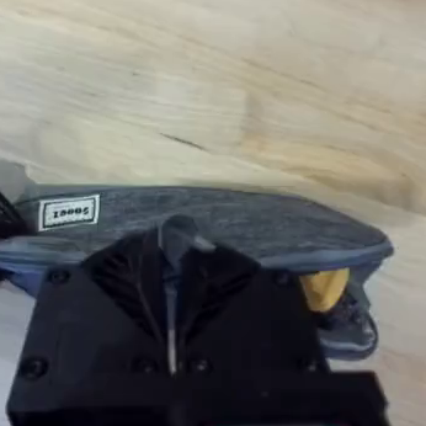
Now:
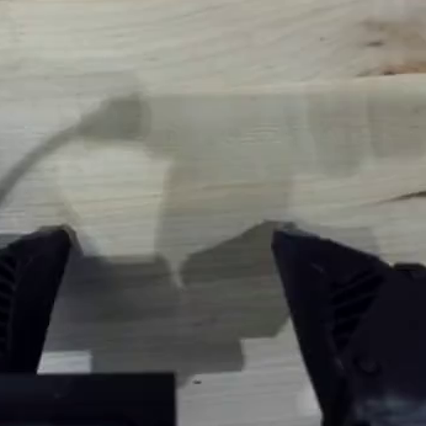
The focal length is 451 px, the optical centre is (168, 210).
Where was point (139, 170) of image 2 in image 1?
out of view
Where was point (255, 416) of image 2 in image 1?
out of view
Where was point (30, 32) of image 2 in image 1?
out of view
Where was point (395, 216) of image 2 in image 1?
out of view
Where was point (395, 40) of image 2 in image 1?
out of view
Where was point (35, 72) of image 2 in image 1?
out of view
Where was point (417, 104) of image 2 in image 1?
out of view
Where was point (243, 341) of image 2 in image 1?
out of view
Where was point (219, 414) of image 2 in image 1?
out of view
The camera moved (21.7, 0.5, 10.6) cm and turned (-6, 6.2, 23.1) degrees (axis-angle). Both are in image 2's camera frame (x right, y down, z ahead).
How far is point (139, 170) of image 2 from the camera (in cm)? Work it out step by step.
In image 1: out of view, so can't triangulate
Depth ≈ 21.3 cm
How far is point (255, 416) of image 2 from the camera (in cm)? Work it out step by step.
In image 1: out of view, so can't triangulate
Depth ≈ 22.6 cm
